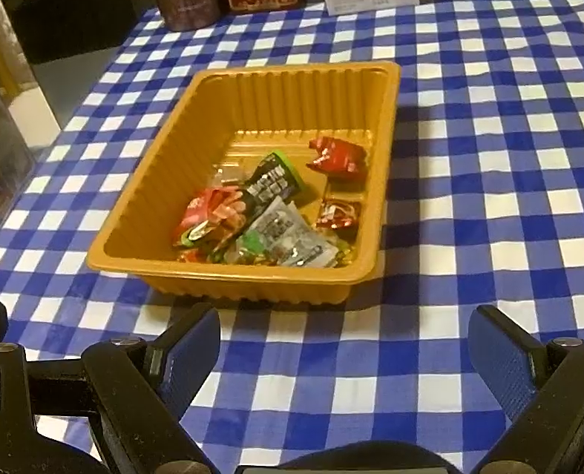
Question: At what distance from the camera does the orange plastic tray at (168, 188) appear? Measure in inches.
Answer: 18.9 in.

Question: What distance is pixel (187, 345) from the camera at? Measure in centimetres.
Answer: Around 10.6 cm.

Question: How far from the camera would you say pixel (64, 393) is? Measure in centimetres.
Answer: 8.7 cm, roughly.

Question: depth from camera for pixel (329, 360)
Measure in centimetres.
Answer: Roughly 37.1 cm.

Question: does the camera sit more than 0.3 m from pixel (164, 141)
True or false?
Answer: True

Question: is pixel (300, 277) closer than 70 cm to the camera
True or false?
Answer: True

